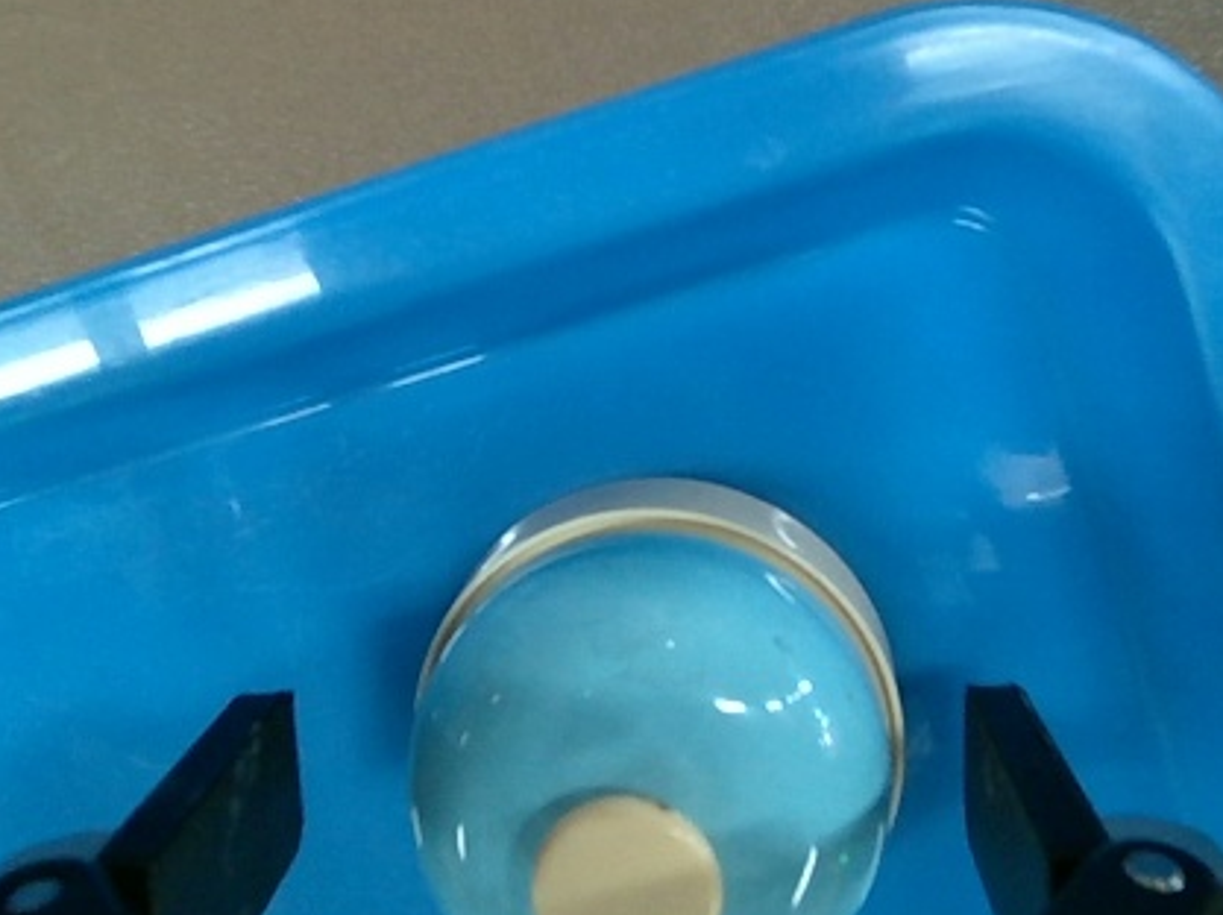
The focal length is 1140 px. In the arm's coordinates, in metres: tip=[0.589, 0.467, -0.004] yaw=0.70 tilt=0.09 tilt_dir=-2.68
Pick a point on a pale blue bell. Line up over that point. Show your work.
Pale blue bell: at (655, 746)
Spot straight below the gripper: (629, 708)
Error right in the image: about 0.009 m
Error up in the image: about 0.016 m, ignoring height (the point only appears below the landing spot because of the viewpoint)
Image right, in the arm's axes = (cos(yaw), sin(yaw)) = (cos(0.70), sin(0.70)) = (0.765, 0.644)
Image up, in the arm's axes = (-sin(yaw), cos(yaw)) = (-0.644, 0.765)
Move = error right * image right + error up * image up = 0.009 * (0.765, 0.644) + 0.016 * (-0.644, 0.765) = (-0.003, 0.018) m
New position = tip + move = (0.589, 0.467) + (-0.003, 0.018) = (0.586, 0.485) m
Distance to move = sqrt((-0.003)^2 + 0.018^2) = 0.018 m
Lined up to begin with (within 0.02 m)? 0.018 < 0.02, so yes
